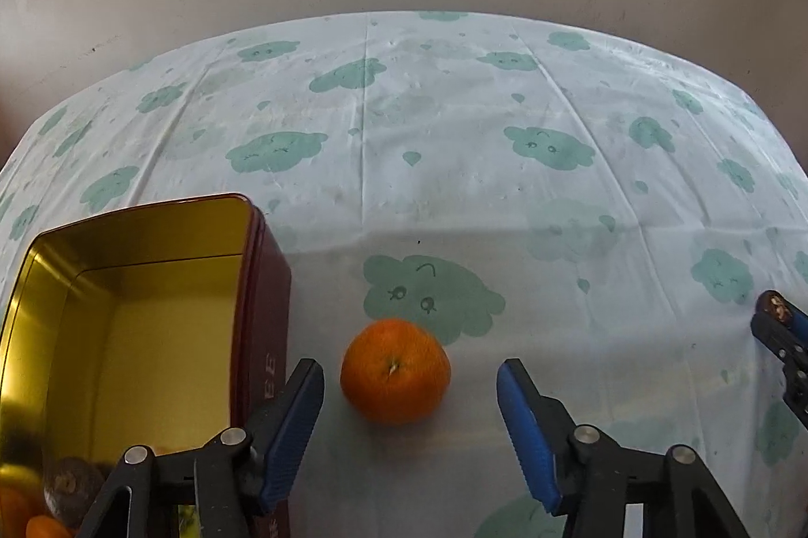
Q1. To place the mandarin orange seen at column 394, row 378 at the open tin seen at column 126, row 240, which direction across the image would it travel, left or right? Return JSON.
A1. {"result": "left"}

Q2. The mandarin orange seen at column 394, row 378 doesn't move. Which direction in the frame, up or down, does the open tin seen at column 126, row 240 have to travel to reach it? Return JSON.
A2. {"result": "down"}

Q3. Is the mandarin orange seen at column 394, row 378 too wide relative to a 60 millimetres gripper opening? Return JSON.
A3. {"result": false}

